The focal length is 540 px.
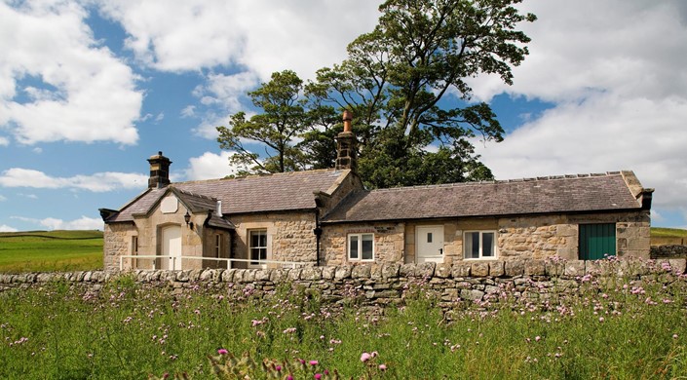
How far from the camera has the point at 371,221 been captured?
1842cm

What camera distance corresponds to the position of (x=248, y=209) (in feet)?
67.4

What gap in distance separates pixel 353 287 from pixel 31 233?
5349 centimetres

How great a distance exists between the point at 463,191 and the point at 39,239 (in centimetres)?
4428

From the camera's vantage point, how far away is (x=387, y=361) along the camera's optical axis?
19.6ft

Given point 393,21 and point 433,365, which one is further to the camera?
point 393,21

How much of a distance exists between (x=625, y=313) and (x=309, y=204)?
1392cm

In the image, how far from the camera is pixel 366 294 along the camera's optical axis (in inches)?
434

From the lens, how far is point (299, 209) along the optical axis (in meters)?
19.5

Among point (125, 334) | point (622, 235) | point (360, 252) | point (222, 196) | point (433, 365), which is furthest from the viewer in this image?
point (222, 196)

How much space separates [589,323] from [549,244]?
1016 cm

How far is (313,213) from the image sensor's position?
19.3 m

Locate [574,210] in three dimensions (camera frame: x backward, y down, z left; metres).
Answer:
(-16.16, 0.63, -6.93)

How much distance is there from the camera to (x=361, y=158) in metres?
29.6

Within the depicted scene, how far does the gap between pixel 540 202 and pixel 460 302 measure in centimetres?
854

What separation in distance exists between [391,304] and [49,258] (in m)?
30.0

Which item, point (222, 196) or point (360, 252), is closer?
point (360, 252)

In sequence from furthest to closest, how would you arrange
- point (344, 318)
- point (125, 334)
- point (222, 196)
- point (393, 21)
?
1. point (393, 21)
2. point (222, 196)
3. point (344, 318)
4. point (125, 334)

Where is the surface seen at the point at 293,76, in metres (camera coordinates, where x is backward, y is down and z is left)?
(-34.06, -7.19, 3.15)

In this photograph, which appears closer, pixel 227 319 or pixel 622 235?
pixel 227 319

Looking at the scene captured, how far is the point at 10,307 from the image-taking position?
1218 centimetres

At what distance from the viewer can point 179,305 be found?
9.95 m

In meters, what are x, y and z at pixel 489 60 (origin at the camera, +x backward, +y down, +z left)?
(-30.69, -7.36, -8.34)
